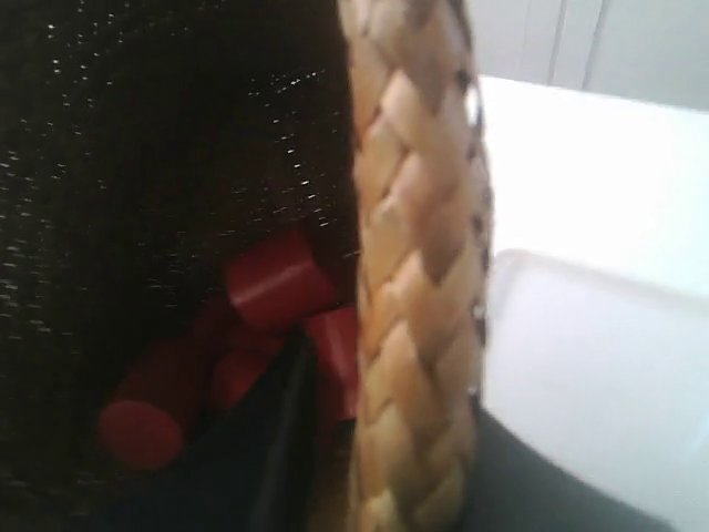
Let me know the depth of point (x=587, y=19). Answer in cm. Format: JSON -> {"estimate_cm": 59.6}
Estimate depth: point (x=495, y=276). Answer in cm. Format: JSON -> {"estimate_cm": 49.4}
Is point (x=511, y=262) in excess of 100 cm from the lens? Format: JSON -> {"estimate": false}
Point (x=536, y=359) — depth, in cm? Format: JSON -> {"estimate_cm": 43.5}
Please compute the straight-line distance between point (x=495, y=276) and point (x=511, y=262). Answer in cm. Format: JSON -> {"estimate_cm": 2.2}
Point (x=697, y=114) closer than point (x=528, y=327)? Format: JSON -> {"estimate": false}
I need to know if point (x=650, y=318) is closer than 20 cm to the camera. Format: JSON -> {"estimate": false}
What's the as-the-crow-flies distance from point (x=697, y=114) to point (x=528, y=327), in cm? Format: JSON -> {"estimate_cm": 35.1}
